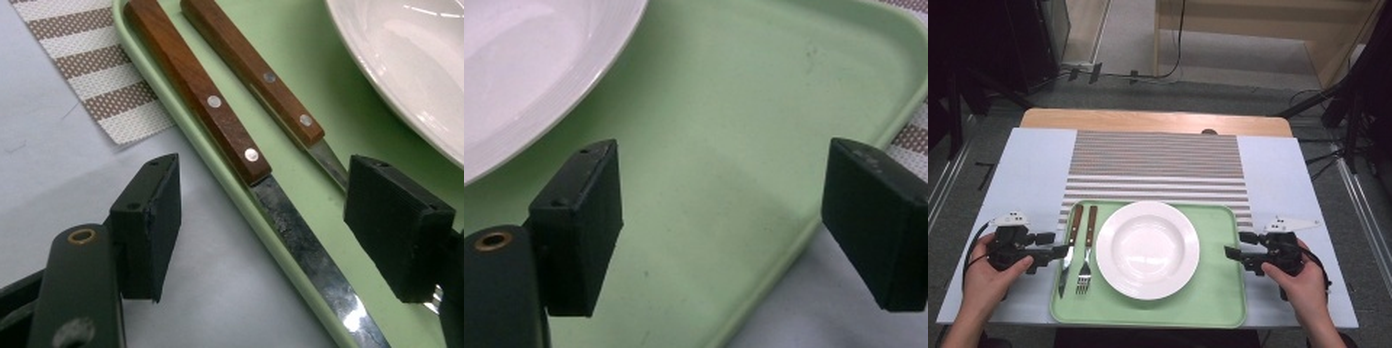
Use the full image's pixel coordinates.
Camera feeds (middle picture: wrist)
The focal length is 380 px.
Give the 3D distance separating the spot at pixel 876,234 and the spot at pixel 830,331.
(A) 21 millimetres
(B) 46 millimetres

(B)

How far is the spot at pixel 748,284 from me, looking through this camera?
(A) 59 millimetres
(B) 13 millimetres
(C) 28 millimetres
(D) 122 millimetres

(D)

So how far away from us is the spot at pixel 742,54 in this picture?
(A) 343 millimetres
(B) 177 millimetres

(B)

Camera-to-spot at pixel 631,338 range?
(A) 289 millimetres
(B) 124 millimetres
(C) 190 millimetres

(B)

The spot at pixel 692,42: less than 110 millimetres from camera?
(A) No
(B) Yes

(A)

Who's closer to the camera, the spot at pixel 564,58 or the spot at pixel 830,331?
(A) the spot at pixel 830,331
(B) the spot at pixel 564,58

(A)

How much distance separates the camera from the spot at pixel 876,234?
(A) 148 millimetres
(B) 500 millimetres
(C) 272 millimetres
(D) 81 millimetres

(D)

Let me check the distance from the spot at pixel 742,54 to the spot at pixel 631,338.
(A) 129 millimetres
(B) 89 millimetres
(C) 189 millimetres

(A)

